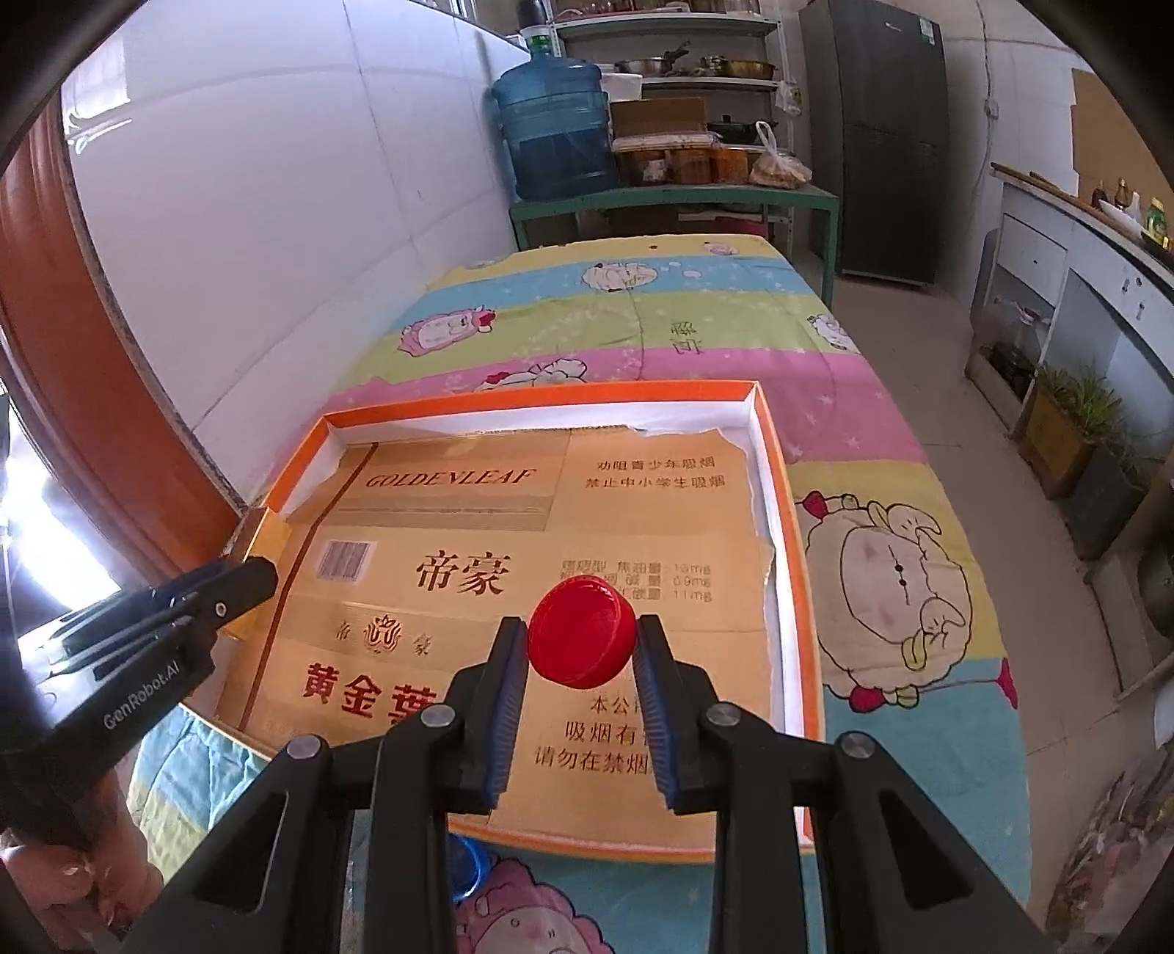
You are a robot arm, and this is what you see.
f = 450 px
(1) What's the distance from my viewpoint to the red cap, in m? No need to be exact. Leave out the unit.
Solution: 0.11
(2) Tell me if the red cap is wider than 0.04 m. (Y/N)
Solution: N
